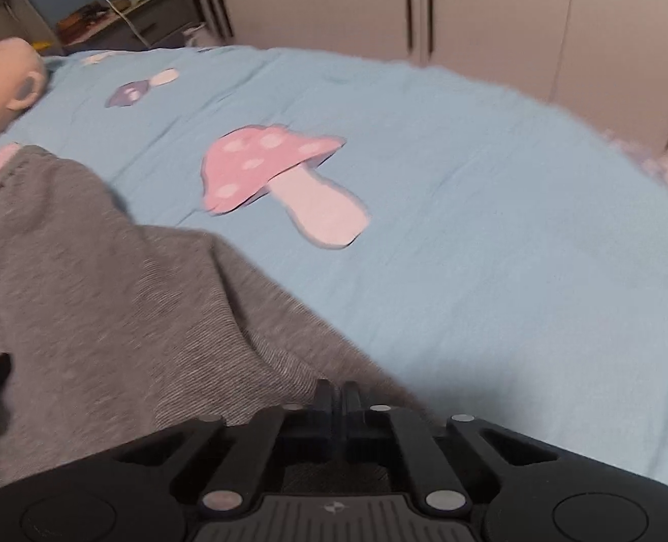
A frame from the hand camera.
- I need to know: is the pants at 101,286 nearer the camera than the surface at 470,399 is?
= no
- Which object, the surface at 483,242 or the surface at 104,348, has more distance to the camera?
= surface at 483,242
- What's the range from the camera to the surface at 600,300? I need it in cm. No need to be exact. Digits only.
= 19
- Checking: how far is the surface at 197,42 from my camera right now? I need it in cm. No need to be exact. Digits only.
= 115
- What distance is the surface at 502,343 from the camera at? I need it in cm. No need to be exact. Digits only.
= 18
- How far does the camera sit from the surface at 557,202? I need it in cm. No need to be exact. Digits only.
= 23
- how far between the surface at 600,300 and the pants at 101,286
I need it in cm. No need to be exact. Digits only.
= 31
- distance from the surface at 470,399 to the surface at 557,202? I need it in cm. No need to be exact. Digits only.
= 16
